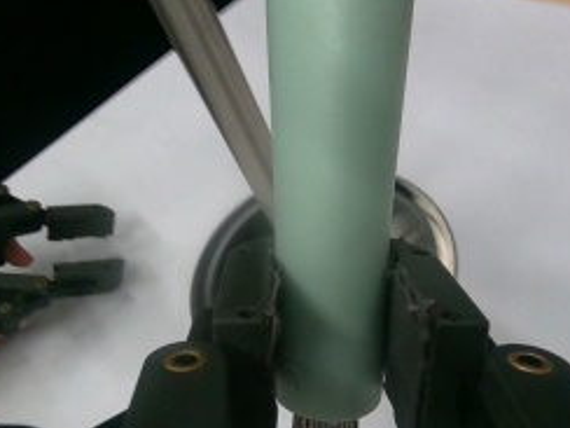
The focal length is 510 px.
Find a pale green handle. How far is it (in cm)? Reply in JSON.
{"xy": [337, 19], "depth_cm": 7.4}
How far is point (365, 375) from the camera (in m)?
0.095
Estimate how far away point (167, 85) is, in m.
0.444
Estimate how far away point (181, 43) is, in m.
0.164
